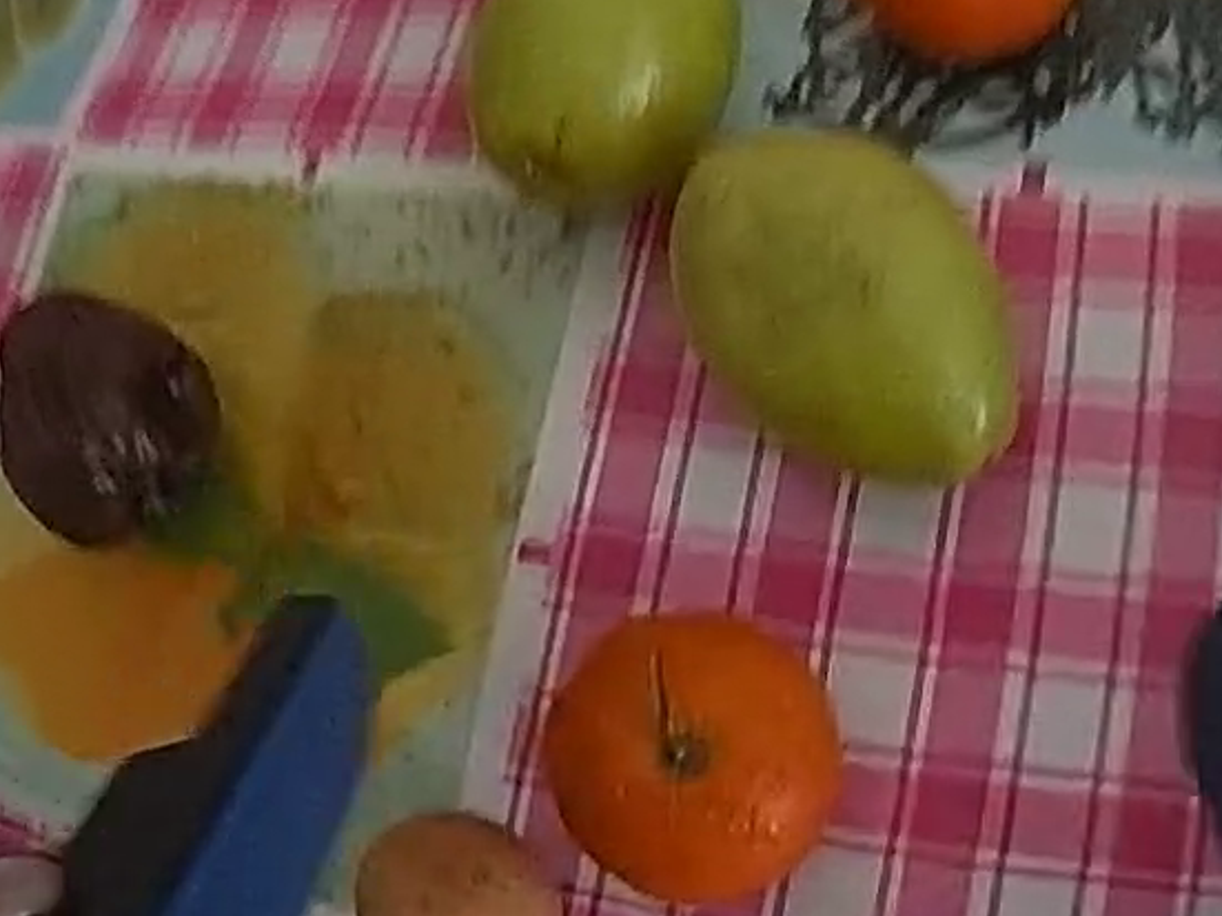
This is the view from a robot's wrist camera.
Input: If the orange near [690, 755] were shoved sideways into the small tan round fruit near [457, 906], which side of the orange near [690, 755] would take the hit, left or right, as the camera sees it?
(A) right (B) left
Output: B
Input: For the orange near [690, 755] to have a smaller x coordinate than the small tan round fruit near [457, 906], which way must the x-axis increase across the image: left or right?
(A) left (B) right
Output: A
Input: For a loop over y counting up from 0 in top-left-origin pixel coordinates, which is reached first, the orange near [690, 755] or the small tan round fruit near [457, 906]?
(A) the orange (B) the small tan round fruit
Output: A
